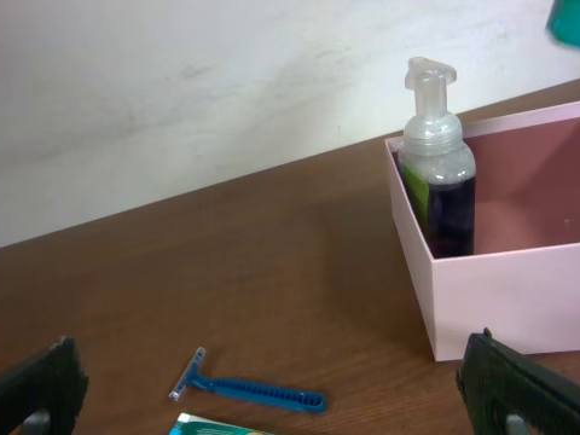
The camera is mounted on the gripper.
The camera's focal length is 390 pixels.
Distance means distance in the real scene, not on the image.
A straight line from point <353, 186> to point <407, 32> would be 25 cm long.
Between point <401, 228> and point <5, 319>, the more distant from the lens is point <5, 319>.
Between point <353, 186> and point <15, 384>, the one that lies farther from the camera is point <353, 186>.
